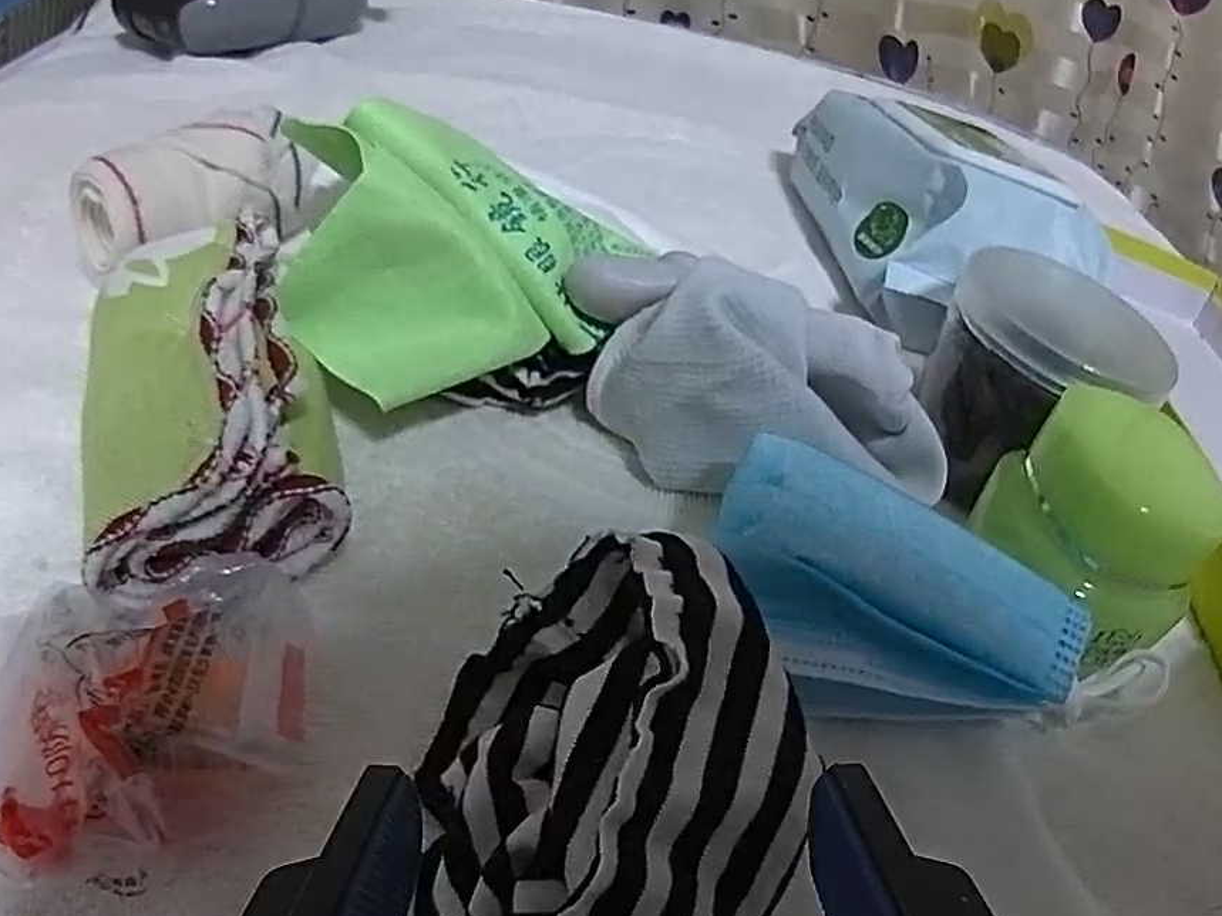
Input: Rotate this image 180 degrees: would the grey glove then appear higher than the blue face mask?
[A] no [B] yes
Output: [A]
Input: Adding atmospheric haze in post, where far objects fade toward gray, which of the crumpled plastic wrapper or the grey glove would keep more of its original color?
[A] the crumpled plastic wrapper [B] the grey glove
Output: [A]
Input: If the blue face mask were shoved sideways into the crumpled plastic wrapper, which side of the blue face mask would take the hit, right or left, as the camera sees it?
[A] left [B] right
Output: [A]
Input: Could the gripper sweep through the whole left half of the photo and hit the part of the red-patterned rolled cloth at (214,391)?
[A] no [B] yes
Output: [B]
Input: To get the blue face mask out of the picture by the longest sideways route, do I slide it left or right?
[A] right [B] left
Output: [B]
